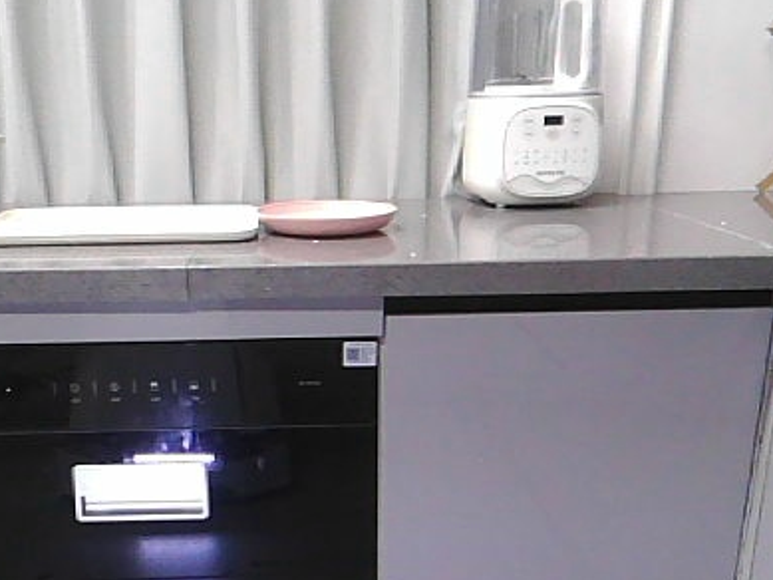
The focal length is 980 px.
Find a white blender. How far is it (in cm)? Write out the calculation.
Location: (533, 108)
Edge pixels: (469, 97), (601, 97)
Size in the image = 601 - 469 = 132 px
True size: about 19.8 cm
Depth = focal length * true size / size in the image = 980 * 19.8 / 132 = 147.0 cm
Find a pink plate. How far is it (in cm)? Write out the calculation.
Location: (295, 217)
Edge pixels: (261, 219), (390, 219)
Size in the image = 390 - 261 = 129 px
True size: about 17.2 cm
Depth = focal length * true size / size in the image = 980 * 17.2 / 129 = 130.7 cm
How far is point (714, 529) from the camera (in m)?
1.263
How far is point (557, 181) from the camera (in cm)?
152.0
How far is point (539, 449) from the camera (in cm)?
121.8
